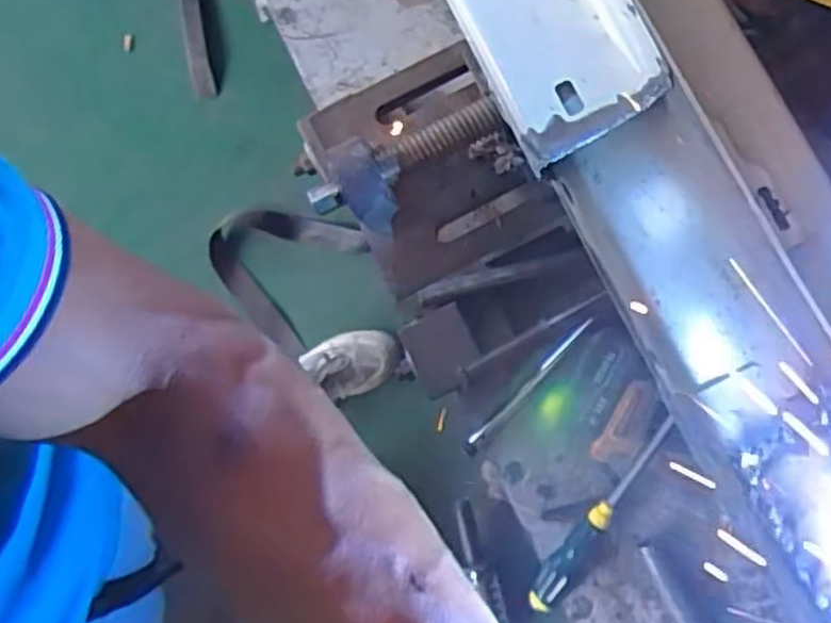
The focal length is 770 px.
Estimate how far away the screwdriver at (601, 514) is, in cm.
76.0
